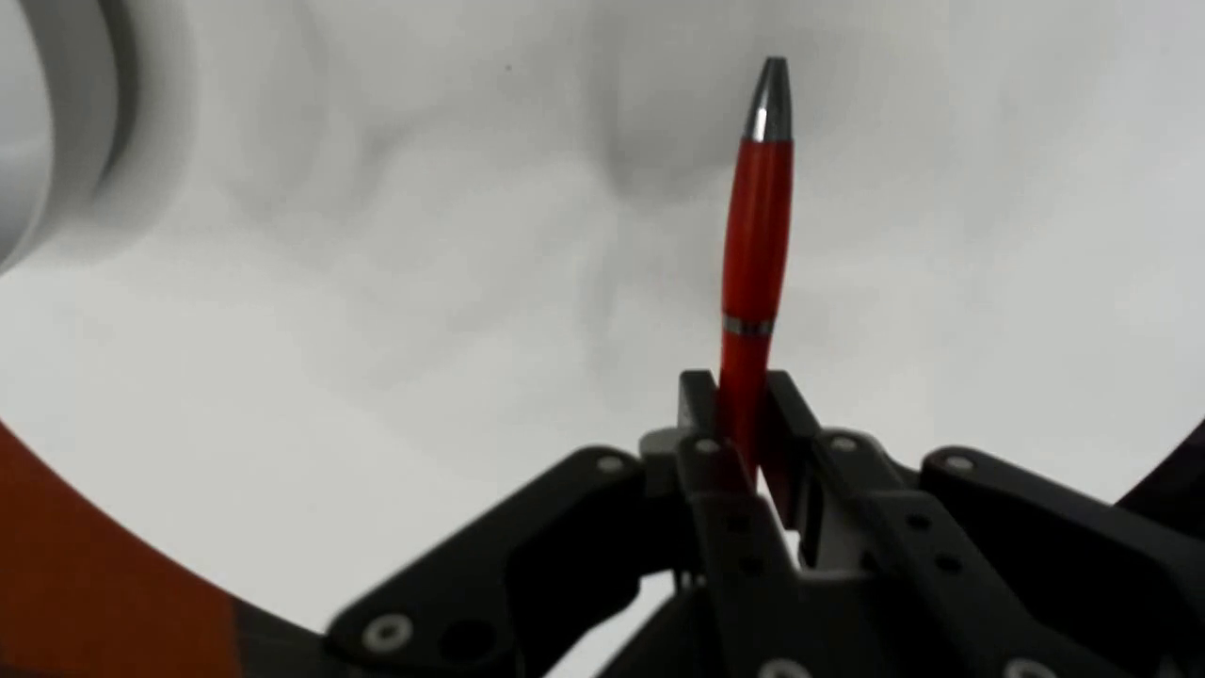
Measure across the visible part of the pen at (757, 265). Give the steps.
True size ≈ 1.3 cm
Endpoints: (723, 263), (785, 268)
Size in pixels = √((785 - 723)² + (268 - 263)²) = 62 px
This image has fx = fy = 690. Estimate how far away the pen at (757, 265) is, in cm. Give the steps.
Distance = focal length · true size / size in pixels = 690 · 1.3 / 62 = 14.5 cm
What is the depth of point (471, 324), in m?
0.30
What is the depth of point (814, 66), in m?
0.24
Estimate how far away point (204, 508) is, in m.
0.36
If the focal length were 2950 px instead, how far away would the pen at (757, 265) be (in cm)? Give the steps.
Distance = focal length · true size / size in pixels = 2950 · 1.3 / 62 = 61.9 cm
